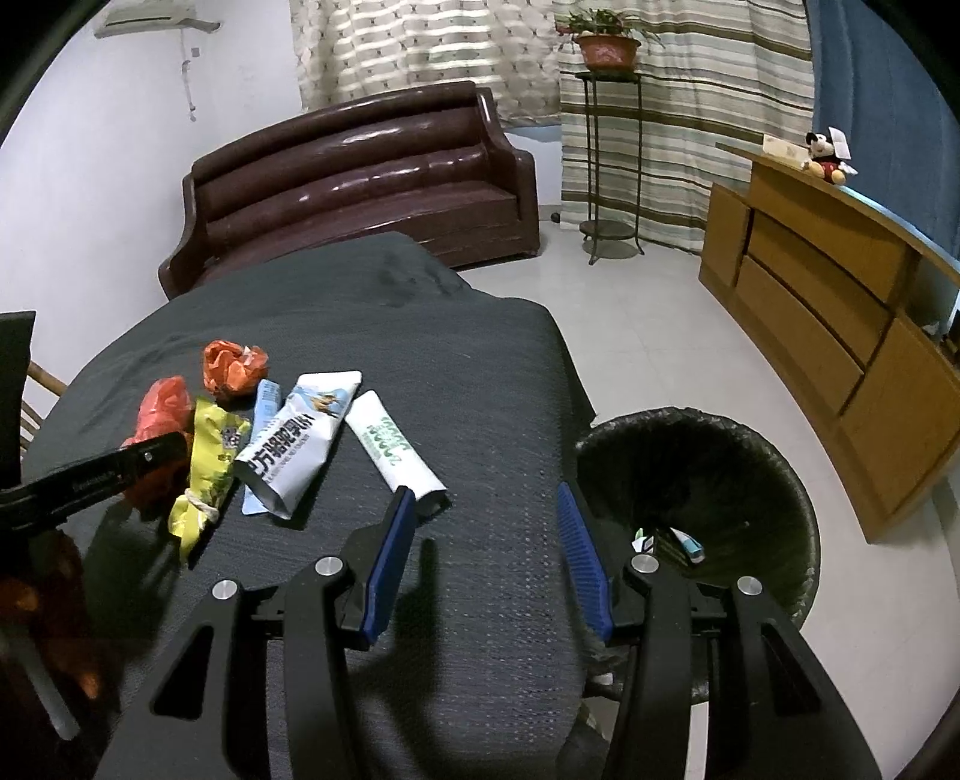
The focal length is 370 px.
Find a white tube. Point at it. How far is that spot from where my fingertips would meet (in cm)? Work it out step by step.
Where the fingertips would meet: at (489, 505), depth ~ 12.9 cm
White tube: at (396, 444), depth ~ 16.0 cm
Forward = object depth - fingertip depth = 16.0 - 12.9 = 3.1 cm
Right of the fingertips ~ -4.1 cm
Down from the fingertips ~ -1.8 cm
Straight-line distance = sqrt(forward**2 + right**2 + down**2) = sqrt(3.1**2 + (-4.1)**2 + (-1.8)**2) = 5.4 cm
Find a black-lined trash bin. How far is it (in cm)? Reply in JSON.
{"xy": [708, 498], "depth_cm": 29.5}
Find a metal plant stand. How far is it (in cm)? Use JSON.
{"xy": [608, 230], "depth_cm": 158.9}
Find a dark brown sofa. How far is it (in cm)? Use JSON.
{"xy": [360, 180], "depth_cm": 159.9}
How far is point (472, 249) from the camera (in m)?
1.59
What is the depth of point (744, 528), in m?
0.26
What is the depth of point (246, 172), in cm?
141.7
